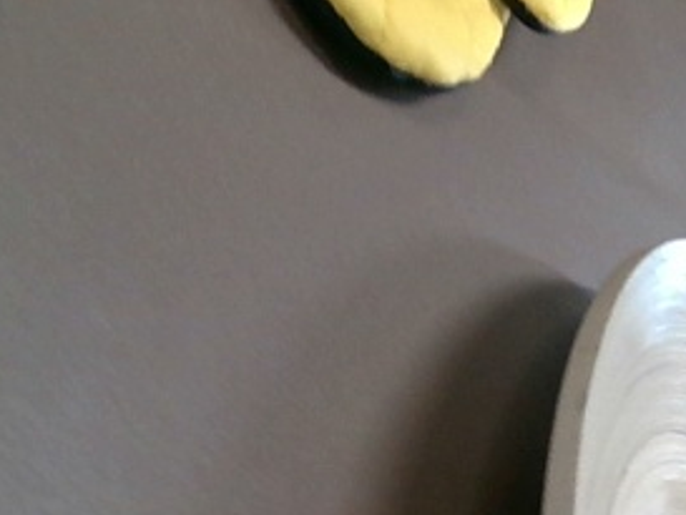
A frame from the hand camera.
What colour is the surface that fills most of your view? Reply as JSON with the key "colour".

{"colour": "greyish brown"}

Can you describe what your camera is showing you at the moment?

I'm looking at a mostly bare, greyish-brown surface. Part of a soft-looking yellow object with dark edges shows at the top, and a pale, rounded object with curved ring-like lines is cut off at the lower right. The pale object casts a dark shadow to its left.

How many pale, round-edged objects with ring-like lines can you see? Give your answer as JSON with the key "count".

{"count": 1}

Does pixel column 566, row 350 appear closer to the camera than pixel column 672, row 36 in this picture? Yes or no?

yes

